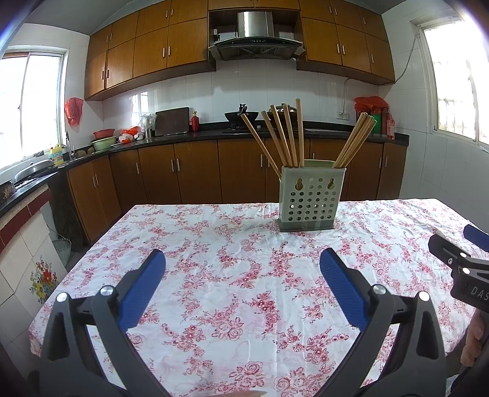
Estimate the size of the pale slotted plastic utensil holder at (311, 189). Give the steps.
Physical size ≈ 15.2 cm
Edge pixels: (310, 230), (313, 159)
Apparent size = √((313 − 310)² + (230 − 159)²) = 71 px
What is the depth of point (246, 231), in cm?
40.2
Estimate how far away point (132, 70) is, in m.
1.325
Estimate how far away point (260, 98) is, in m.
1.785
